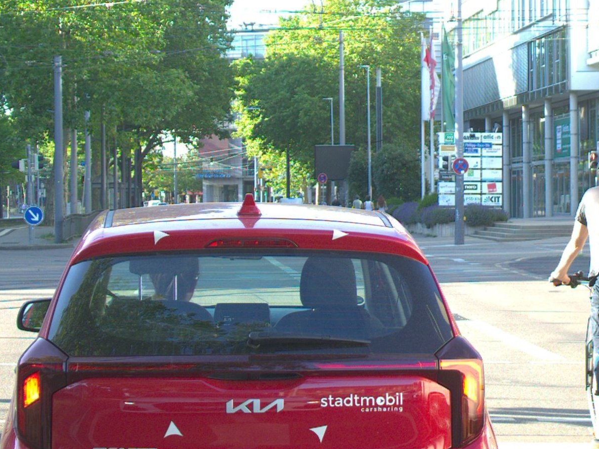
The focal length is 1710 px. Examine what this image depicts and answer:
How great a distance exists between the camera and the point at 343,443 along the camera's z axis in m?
5.10

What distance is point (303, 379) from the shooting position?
16.7ft

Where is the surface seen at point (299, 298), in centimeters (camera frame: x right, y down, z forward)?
(0, 23, 527)

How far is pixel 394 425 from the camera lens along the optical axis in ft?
16.8

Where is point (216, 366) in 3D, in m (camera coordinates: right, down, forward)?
(-0.25, 0.42, 5.09)

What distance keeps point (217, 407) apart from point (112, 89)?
196 ft

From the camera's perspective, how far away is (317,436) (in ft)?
16.7

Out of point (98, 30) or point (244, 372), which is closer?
point (244, 372)

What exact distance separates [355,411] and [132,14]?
59.7 meters

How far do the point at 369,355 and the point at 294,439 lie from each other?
1.12 ft

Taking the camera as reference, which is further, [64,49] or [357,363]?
[64,49]

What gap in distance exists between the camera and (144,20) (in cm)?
6334

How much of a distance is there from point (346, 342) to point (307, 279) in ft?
0.74

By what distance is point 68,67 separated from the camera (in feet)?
208

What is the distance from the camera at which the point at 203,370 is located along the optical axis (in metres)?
5.07

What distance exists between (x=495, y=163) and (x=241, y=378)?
6406 cm

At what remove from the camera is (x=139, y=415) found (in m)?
5.08

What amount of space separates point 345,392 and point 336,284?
65cm

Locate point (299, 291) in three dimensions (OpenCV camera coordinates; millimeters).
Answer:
(-1, 208, 5277)

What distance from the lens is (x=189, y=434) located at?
16.7ft

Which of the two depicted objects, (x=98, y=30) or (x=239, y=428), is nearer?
(x=239, y=428)
